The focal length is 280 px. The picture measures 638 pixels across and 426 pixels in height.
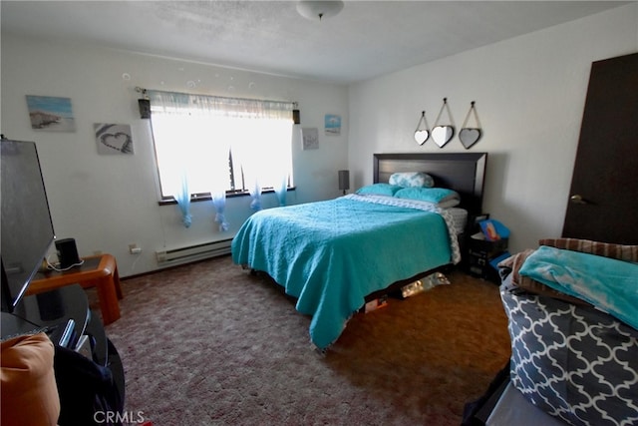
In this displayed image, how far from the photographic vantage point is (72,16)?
2.06 m

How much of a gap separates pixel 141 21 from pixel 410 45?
7.78ft

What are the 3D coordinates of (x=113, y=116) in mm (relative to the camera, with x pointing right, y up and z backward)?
(-2059, 967, -2781)

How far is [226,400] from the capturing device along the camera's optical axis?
151 cm

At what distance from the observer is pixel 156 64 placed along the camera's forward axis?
292 cm

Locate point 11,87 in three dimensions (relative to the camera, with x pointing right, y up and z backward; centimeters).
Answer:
(-261, 107, -236)

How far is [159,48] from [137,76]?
39 centimetres

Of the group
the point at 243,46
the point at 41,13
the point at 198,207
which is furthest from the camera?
the point at 198,207

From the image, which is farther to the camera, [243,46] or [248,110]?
[248,110]

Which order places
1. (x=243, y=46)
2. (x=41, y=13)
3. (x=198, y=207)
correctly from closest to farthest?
(x=41, y=13), (x=243, y=46), (x=198, y=207)

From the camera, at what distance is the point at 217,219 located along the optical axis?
347cm

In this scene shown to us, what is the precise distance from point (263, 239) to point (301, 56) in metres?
2.01

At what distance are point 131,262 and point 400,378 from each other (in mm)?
2955

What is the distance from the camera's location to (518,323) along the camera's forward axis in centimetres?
98

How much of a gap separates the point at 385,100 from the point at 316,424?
3.77 meters

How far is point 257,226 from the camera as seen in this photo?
2742 millimetres

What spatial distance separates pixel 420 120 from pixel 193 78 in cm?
274

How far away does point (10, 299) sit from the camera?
0.99 metres

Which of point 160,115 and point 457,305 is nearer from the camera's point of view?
point 457,305

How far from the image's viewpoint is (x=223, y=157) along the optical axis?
3459 millimetres

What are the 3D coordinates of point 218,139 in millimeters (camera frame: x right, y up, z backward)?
(-1219, 897, -3383)

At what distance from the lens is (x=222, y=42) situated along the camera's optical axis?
2590 millimetres

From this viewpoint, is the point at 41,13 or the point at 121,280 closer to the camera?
the point at 41,13
